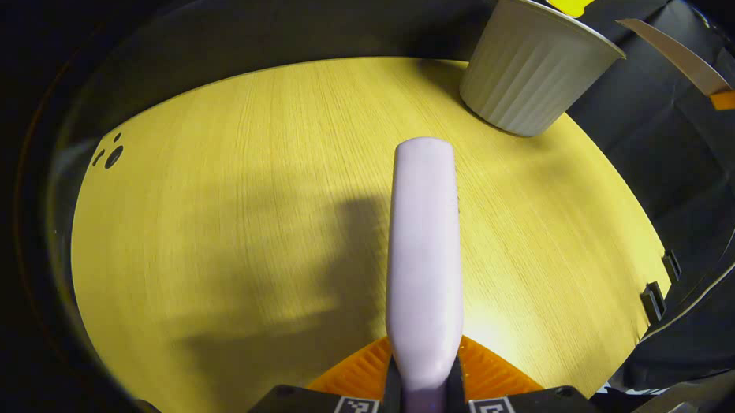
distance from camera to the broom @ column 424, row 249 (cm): 10.3
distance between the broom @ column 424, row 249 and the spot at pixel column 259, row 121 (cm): 26.4
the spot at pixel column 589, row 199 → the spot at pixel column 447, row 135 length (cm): 22.6
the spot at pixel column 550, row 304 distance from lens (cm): 17.6
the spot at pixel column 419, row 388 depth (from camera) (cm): 8.2
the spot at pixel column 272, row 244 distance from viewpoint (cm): 19.6
